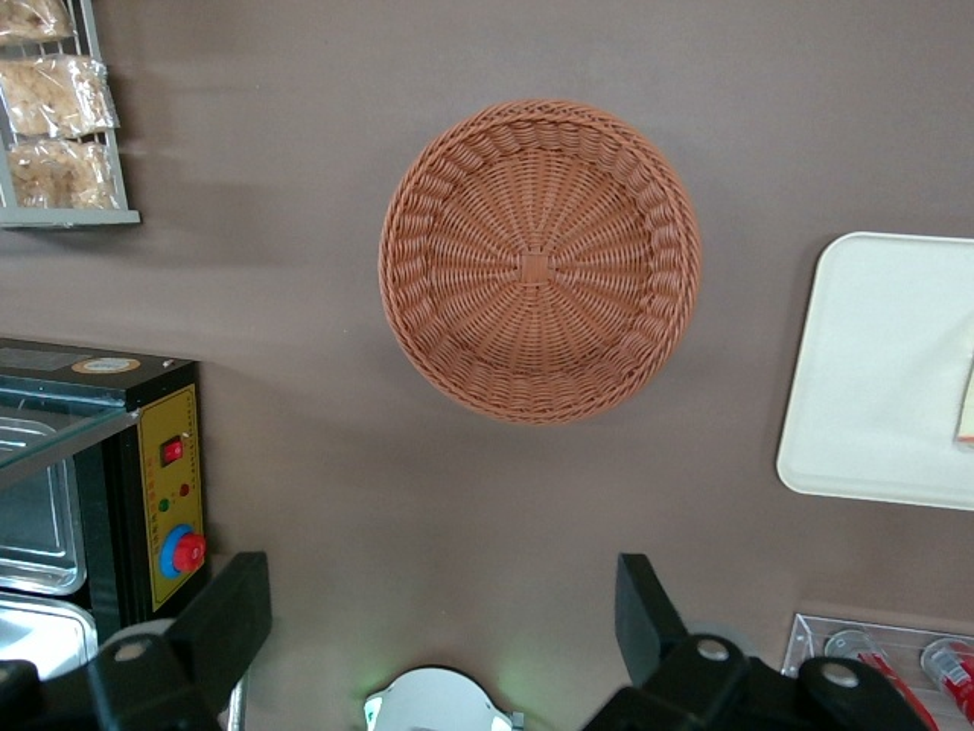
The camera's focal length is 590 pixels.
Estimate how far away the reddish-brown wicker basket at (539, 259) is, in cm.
53.1
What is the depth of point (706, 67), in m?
0.531
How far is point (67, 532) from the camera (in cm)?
58.2
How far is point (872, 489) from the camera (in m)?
0.610
